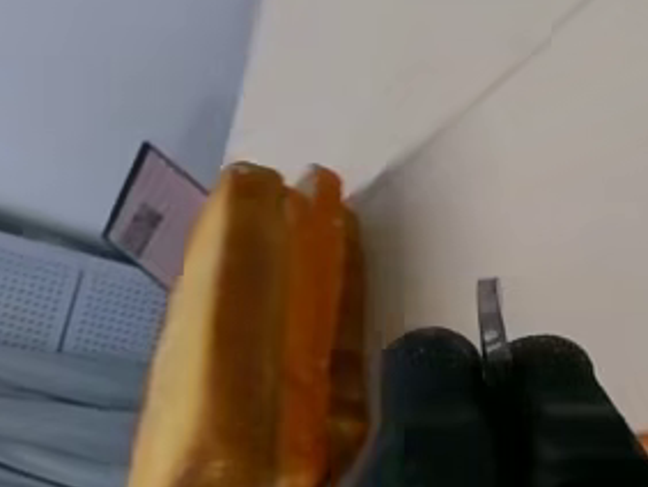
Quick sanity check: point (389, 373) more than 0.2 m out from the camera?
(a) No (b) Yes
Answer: (a) No
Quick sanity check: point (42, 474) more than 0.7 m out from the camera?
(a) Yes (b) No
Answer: (a) Yes
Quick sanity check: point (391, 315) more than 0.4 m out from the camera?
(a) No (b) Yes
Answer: (a) No
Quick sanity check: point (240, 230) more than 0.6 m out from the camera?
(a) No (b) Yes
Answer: (a) No
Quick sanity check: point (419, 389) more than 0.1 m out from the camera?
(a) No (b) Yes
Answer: (a) No
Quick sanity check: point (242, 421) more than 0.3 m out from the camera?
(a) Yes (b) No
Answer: (b) No
